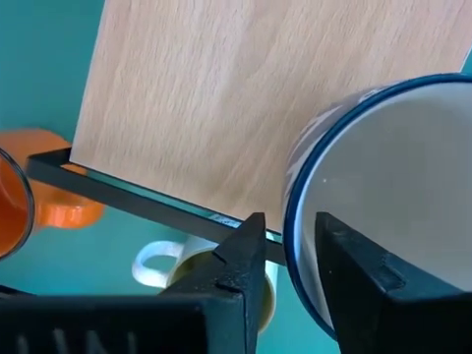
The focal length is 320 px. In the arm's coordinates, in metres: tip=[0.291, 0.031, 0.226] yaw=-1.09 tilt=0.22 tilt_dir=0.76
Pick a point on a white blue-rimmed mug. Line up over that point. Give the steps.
White blue-rimmed mug: pixel (438, 160)
Where the gripper would land: (296, 230)
Error right in the image ~ 0.056 m
Error up in the image ~ 0.023 m
Image right, in the arm's axes = (cos(yaw), sin(yaw)) = (cos(-1.09), sin(-1.09)) = (0.462, -0.887)
Image up, in the arm's axes = (-sin(yaw), cos(yaw)) = (0.887, 0.462)
Move = error right * image right + error up * image up = 0.056 * (0.462, -0.887) + 0.023 * (0.887, 0.462) = (0.046, -0.039) m
Goal = tip + move = (0.291, 0.031) + (0.046, -0.039) = (0.337, -0.008) m
Distance to move = sqrt(0.046**2 + (-0.039)**2) = 0.060 m
Lined up already (within 0.02 m)? 0.060 >= 0.02, so no
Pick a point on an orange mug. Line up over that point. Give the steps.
Orange mug: pixel (7, 205)
Where the gripper would land: (296, 230)
Error right in the image ~ -0.284 m
Error up in the image ~ -0.041 m, after correcting for the viewing angle (in raw pixels, the point is above the landing spot)
Image right, in the arm's axes = (cos(yaw), sin(yaw)) = (cos(-1.09), sin(-1.09)) = (0.462, -0.887)
Image up, in the arm's axes = (-sin(yaw), cos(yaw)) = (0.887, 0.462)
Move = error right * image right + error up * image up = -0.284 * (0.462, -0.887) + (-0.041) * (0.887, 0.462) = (-0.168, 0.233) m
Goal = tip + move = (0.291, 0.031) + (-0.168, 0.233) = (0.123, 0.264) m
Distance to move = sqrt((-0.168)**2 + 0.233**2) = 0.287 m
Lined up already (within 0.02 m)? 0.287 >= 0.02, so no
